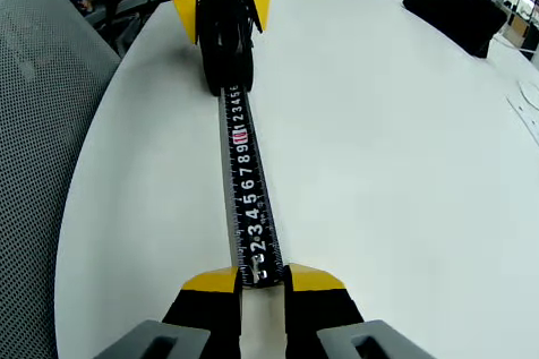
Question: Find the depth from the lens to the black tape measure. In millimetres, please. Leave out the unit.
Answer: 134

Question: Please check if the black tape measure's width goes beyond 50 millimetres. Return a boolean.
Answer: False

